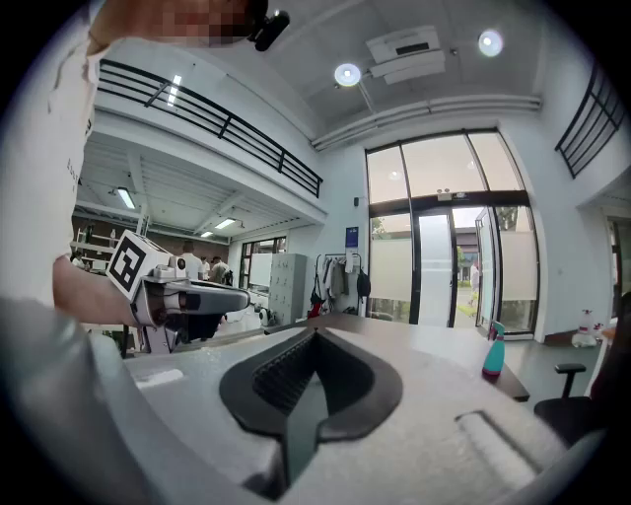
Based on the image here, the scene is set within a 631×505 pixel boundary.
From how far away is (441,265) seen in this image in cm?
227.0

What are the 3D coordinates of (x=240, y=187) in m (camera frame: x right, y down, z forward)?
(-1.152, -1.003, 2.007)

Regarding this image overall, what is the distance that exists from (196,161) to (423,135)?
4531mm

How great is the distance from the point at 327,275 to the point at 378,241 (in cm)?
133.8

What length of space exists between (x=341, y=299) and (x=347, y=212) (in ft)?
6.26

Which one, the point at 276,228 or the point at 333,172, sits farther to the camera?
the point at 276,228

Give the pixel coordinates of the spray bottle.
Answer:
[493, 350]

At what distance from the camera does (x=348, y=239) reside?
315.2 centimetres

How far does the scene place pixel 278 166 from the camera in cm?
267.0

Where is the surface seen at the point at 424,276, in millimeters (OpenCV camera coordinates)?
(2029, 422, 2430)

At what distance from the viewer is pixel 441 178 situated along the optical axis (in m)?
2.35

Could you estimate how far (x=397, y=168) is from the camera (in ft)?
9.61

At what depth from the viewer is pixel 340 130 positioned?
3.10 m

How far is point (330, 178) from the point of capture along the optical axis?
3650 mm

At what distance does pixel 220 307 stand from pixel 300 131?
4.58m

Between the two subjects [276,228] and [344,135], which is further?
[276,228]

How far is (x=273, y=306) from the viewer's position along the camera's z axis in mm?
3684

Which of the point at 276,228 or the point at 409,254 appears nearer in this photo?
the point at 409,254
